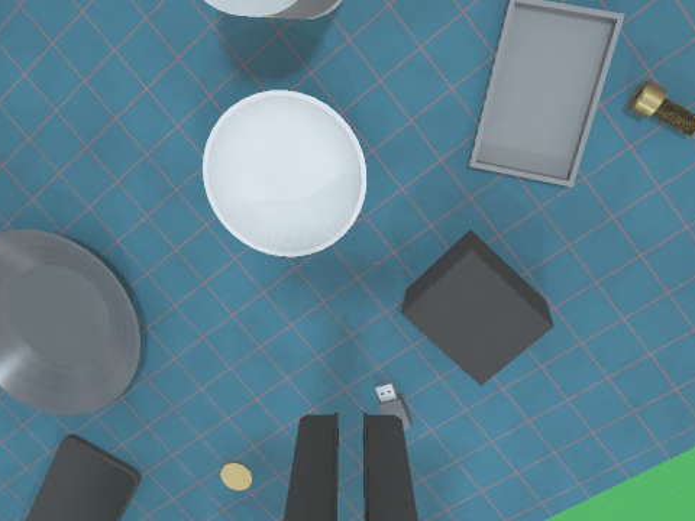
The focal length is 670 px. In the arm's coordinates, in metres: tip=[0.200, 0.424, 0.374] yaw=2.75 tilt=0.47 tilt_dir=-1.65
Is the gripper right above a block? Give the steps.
Block: at (477, 308)
Spot straight below the gripper: (425, 158)
Gap right in the picture ≈ 0.036 m
Gap up in the picture ≈ -0.082 m
Picture right, in the arm's axes = (cos(yaw), sin(yaw)) = (cos(2.75), sin(2.75)) = (-0.924, 0.382)
Picture up, in the arm's axes = (-sin(yaw), cos(yaw)) = (-0.382, -0.924)
Move = gap right × picture right + gap up × picture up = 0.036 × (-0.924, 0.382) + (-0.082) × (-0.382, -0.924) = (-0.002, 0.090) m
Target = tip + move = (0.200, 0.424) + (-0.002, 0.090) = (0.198, 0.514) m
Distance to move = √((-0.002)² + 0.090²) = 0.090 m
Lined up (within 0.02 m)? 0.090 ≥ 0.02, so no
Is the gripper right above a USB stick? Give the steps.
USB stick: at (393, 404)
Spot straight below the gripper: (425, 158)
Gap right in the picture ≈ -0.016 m
Gap up in the picture ≈ -0.172 m
Picture right, in the arm's axes = (cos(yaw), sin(yaw)) = (cos(2.75), sin(2.75)) = (-0.924, 0.382)
Picture up, in the arm's axes = (-sin(yaw), cos(yaw)) = (-0.382, -0.924)
Move = gap right × picture right + gap up × picture up = -0.016 × (-0.924, 0.382) + (-0.172) × (-0.382, -0.924) = (0.080, 0.153) m
Target = tip + move = (0.200, 0.424) + (0.080, 0.153) = (0.280, 0.577) m
Distance to move = √(0.080² + 0.153²) = 0.173 m
Lined up (within 0.02 m)? 0.173 ≥ 0.02, so no
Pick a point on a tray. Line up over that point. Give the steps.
Tray: at (545, 89)
Spot straight below the gripper: (425, 158)
Gap right in the picture ≈ 0.068 m
Gap up in the picture ≈ 0.042 m
Picture right, in the arm's axes = (cos(yaw), sin(yaw)) = (cos(2.75), sin(2.75)) = (-0.924, 0.382)
Picture up, in the arm's axes = (-sin(yaw), cos(yaw)) = (-0.382, -0.924)
Move = gap right × picture right + gap up × picture up = 0.068 × (-0.924, 0.382) + 0.042 × (-0.382, -0.924) = (-0.079, -0.013) m
Target = tip + move = (0.200, 0.424) + (-0.079, -0.013) = (0.121, 0.411) m
Distance to move = √((-0.079)² + (-0.013)²) = 0.080 m
Lined up before moving (within 0.02 m)? 0.080 ≥ 0.02, so no
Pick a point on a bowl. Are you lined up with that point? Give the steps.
Bowl: at (284, 172)
Spot straight below the gripper: (425, 158)
Gap right in the picture ≈ -0.090 m
Gap up in the picture ≈ -0.011 m
Picture right, in the arm's axes = (cos(yaw), sin(yaw)) = (cos(2.75), sin(2.75)) = (-0.924, 0.382)
Picture up, in the arm's axes = (-sin(yaw), cos(yaw)) = (-0.382, -0.924)
Move = gap right × picture right + gap up × picture up = -0.090 × (-0.924, 0.382) + (-0.011) × (-0.382, -0.924) = (0.087, -0.024) m
Target = tip + move = (0.200, 0.424) + (0.087, -0.024) = (0.287, 0.400) m
Distance to move = √(0.087² + (-0.024)²) = 0.090 m
Lined up (within 0.02 m)? 0.090 ≥ 0.02, so no
